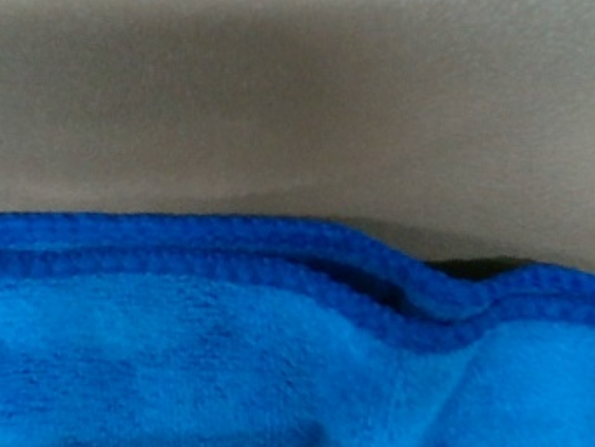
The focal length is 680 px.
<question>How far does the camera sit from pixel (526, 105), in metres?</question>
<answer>0.120 m</answer>
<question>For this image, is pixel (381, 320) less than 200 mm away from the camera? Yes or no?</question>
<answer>yes</answer>
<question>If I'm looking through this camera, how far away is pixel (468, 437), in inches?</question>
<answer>5.5 in</answer>
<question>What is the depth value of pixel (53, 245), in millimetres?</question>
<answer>127 mm</answer>
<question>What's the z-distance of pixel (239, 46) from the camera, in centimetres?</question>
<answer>11.8 cm</answer>
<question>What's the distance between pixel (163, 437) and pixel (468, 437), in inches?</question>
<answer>2.5 in</answer>
